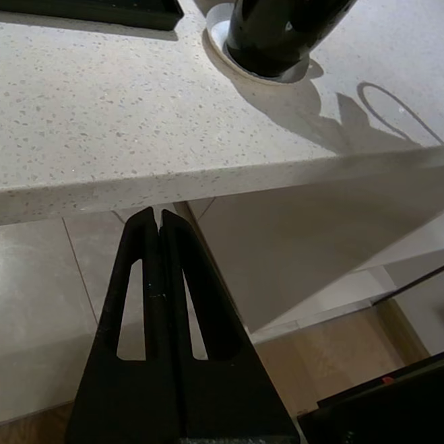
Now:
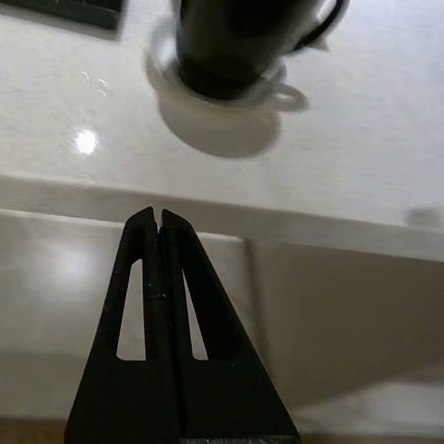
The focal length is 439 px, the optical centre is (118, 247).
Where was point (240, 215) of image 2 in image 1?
[325, 165]
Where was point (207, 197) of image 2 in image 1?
[307, 156]
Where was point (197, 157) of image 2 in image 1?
[285, 126]
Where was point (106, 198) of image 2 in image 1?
[243, 173]
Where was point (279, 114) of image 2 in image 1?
[311, 80]
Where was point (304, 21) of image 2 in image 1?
[346, 8]
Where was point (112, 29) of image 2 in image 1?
[172, 31]
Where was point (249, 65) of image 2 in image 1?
[305, 47]
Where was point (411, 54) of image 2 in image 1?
[361, 16]
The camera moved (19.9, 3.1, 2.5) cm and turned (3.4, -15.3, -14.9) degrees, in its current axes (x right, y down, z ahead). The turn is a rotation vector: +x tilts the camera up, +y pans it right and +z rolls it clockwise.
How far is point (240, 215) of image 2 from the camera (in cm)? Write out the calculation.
In image 1: (325, 165)
Lens distortion: small
Corrected for the turn = (325, 165) rotated by (-3.4, 15.3, 14.9) degrees = (505, 262)
Parallax in x = 505 − 240 = 265 px
Pixels from centre = 505 − 118 = 387 px
Depth = (focal length × move right − pixels from centre × move ahead) / parallax = (439 × 19.9 − 387 × 2.5) / 265 = (8736.1 − 967.5) / 265 = 7768.6 / 265 = 29.3 cm
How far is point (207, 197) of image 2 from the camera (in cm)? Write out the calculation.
In image 1: (307, 156)
Lens distortion: small
Corrected for the turn = (307, 156) rotated by (-3.4, 15.3, 14.9) degrees = (483, 246)
Parallax in x = 483 − 207 = 276 px
Pixels from centre = 483 − 118 = 365 px
Depth = (focal length × move right − pixels from centre × move ahead) / parallax = (439 × 19.9 − 365 × 2.5) / 276 = (8736.1 − 912.5) / 276 = 7823.6 / 276 = 28.3 cm
